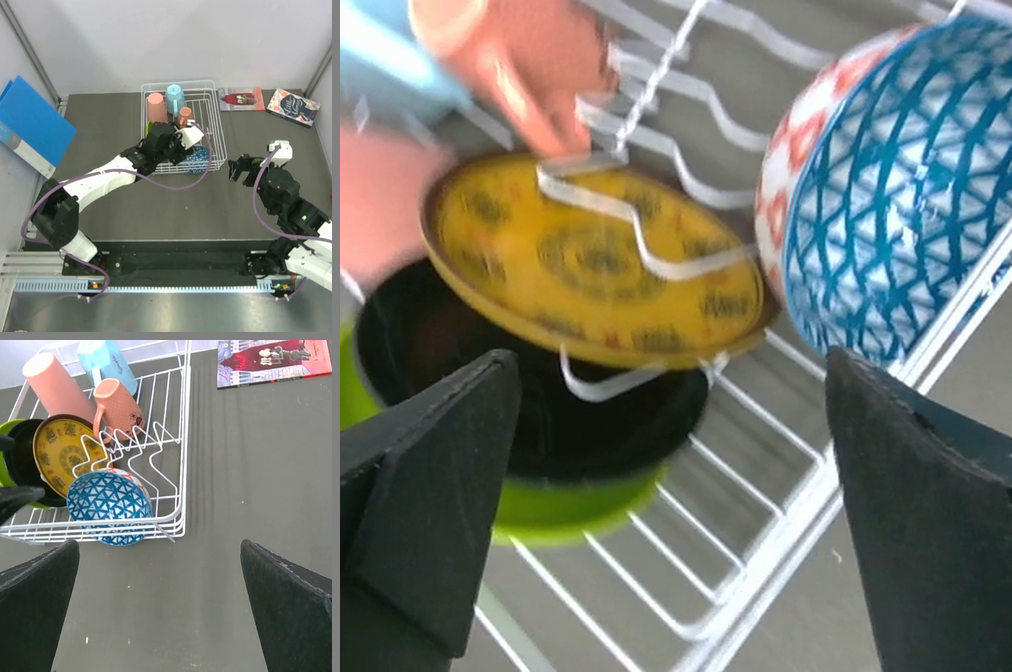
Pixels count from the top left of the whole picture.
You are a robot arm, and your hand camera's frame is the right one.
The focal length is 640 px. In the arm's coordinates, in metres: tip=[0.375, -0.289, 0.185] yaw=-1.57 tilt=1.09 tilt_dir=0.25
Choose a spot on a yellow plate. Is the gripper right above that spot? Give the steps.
Yellow plate: pixel (600, 267)
Spot straight below the gripper: (823, 377)
Gap right in the picture: about -0.073 m
Gap up in the picture: about 0.045 m
Picture right, in the arm's axes = (cos(yaw), sin(yaw)) = (cos(-1.57), sin(-1.57)) = (0.001, -1.000)
Picture up, in the arm's axes = (-sin(yaw), cos(yaw)) = (1.000, 0.001)
Move = gap right * picture right + gap up * picture up = -0.073 * (0.001, -1.000) + 0.045 * (1.000, 0.001) = (0.045, 0.073) m
New position = tip + move = (0.375, -0.289) + (0.045, 0.073) = (0.420, -0.216) m
Distance to move = sqrt(0.045^2 + 0.073^2) = 0.086 m
Lined up (within 0.02 m)? 0.086 >= 0.02, so no
